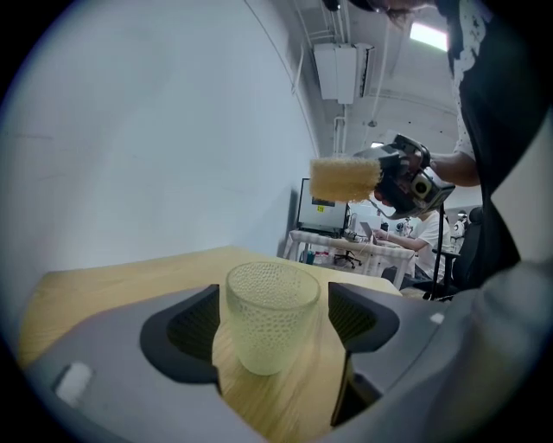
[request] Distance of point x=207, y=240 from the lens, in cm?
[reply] 44.8 centimetres
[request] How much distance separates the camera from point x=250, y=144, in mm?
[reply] 578 millimetres
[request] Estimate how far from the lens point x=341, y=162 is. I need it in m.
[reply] 0.134 metres
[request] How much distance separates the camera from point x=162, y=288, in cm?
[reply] 18.5 centimetres
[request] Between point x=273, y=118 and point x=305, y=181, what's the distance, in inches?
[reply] 22.5 inches
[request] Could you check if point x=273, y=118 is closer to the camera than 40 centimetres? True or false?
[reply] false
